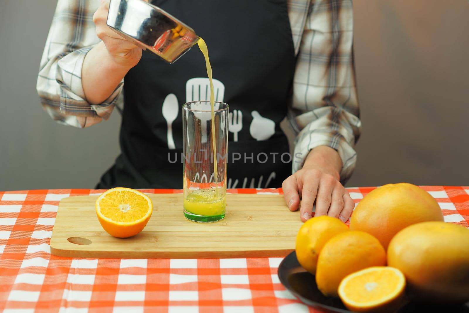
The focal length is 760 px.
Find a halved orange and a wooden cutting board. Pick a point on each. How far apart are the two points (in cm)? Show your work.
Halved orange: pixel (123, 211), depth ≈ 98.6 cm
Wooden cutting board: pixel (181, 233), depth ≈ 101.3 cm
Offset in the image plane ≈ 8.0 cm
Depth offset = 101.3 - 98.6 = 2.7 cm
Straight-line distance = √(offset in the image plane² + depth offset²) = √(8.0² + 2.7²) = 8.4 cm
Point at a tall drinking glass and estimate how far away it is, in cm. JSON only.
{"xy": [205, 160], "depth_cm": 103.3}
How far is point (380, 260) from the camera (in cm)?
81.8
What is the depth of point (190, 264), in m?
0.952
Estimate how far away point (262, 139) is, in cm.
140.2
